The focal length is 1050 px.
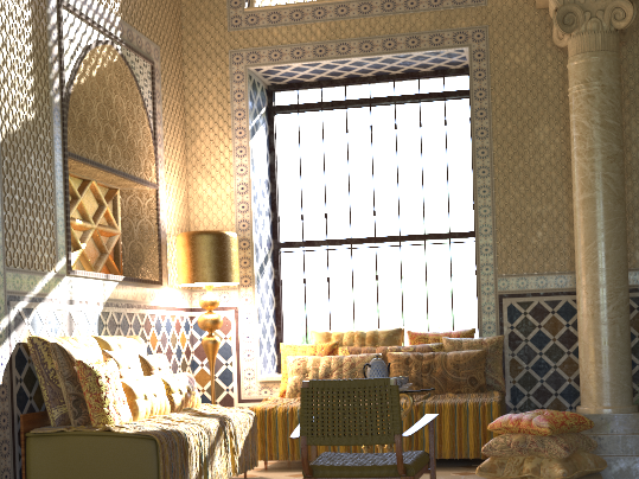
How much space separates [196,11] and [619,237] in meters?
6.12

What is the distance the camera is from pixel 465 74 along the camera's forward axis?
14042 mm

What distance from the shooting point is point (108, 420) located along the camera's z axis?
29.3 ft

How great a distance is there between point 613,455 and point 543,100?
4.36 metres

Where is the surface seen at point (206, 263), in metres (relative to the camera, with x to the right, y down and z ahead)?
(-1.32, 0.29, 12.36)

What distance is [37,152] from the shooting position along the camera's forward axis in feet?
32.0

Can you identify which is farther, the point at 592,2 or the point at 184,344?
the point at 184,344

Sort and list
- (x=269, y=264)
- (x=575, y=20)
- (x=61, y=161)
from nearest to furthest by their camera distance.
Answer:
(x=61, y=161), (x=575, y=20), (x=269, y=264)

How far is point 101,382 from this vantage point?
29.6ft

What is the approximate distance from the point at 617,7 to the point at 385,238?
415cm

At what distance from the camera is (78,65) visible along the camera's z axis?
1073 centimetres

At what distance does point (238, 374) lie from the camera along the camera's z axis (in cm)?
1333

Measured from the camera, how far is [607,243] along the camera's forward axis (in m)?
11.6

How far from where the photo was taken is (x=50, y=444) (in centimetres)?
885

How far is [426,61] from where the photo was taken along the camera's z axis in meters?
13.6

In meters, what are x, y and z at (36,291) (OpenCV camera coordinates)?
(-2.55, 0.47, 9.50)

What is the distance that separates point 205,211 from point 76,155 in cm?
329

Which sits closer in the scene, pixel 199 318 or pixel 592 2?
pixel 592 2

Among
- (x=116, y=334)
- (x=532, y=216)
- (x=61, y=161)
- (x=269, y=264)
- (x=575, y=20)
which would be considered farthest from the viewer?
(x=269, y=264)

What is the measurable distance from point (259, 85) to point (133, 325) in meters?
4.10

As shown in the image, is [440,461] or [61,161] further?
[440,461]

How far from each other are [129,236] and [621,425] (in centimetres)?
595

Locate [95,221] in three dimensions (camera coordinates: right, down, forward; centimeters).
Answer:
(-243, -19, 1150)
